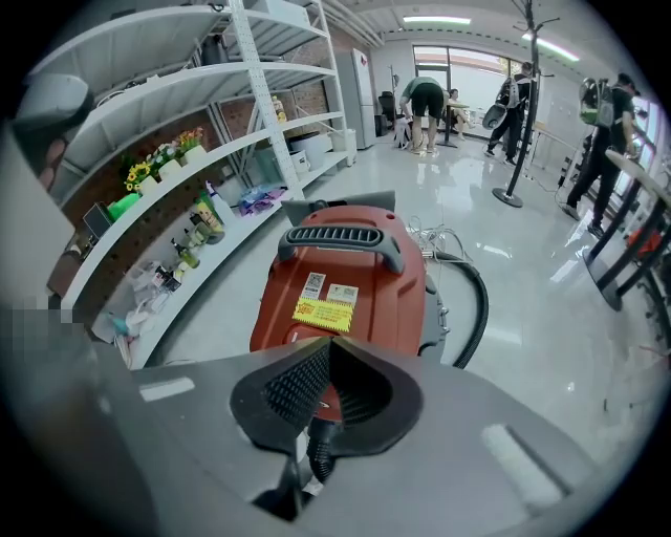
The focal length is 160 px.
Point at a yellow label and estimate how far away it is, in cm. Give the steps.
Location: (333, 316)
Endpoints: (295, 308), (351, 319)
Size in the image = √((351 - 295)² + (319 - 308)²) = 57 px
Physical size ≈ 5.7 cm
Depth = focal length · physical size / size in the image = 160 · 5.7 / 57 = 16.0 cm
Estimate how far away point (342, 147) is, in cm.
150.5
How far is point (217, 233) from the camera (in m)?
0.798
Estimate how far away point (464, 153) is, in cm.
165.8
